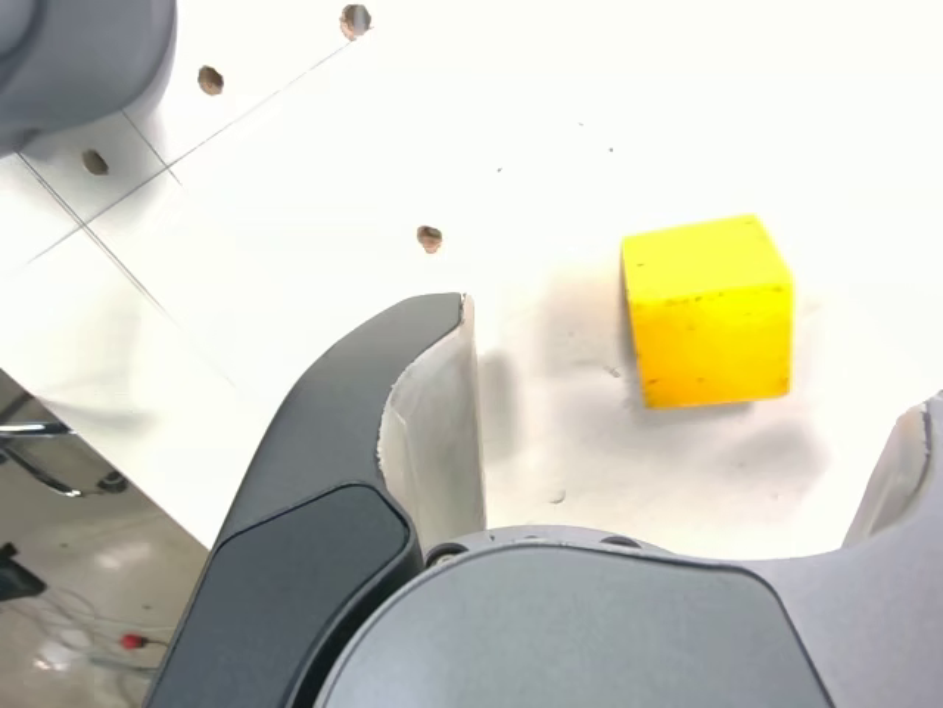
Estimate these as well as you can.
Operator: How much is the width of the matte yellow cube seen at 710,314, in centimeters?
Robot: around 4.2 centimeters
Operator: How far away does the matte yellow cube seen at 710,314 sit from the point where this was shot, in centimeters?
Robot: around 15.6 centimeters
